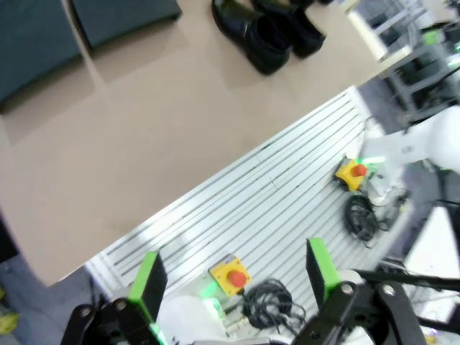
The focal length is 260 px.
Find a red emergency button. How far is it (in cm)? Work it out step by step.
Position in the image: (237, 278)
Edges: (227, 278), (246, 278)
Span in the image = 246 - 227 = 19 px
True span ≈ 4.2 cm
Depth = focal length * true span / span in the image = 260 * 4.2 / 19 = 57.5 cm
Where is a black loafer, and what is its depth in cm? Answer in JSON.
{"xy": [290, 18], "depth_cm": 57.2}
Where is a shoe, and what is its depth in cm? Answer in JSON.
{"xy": [248, 28], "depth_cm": 52.7}
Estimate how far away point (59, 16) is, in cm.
36.6
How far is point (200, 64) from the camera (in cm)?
55.4
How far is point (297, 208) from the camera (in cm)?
75.0
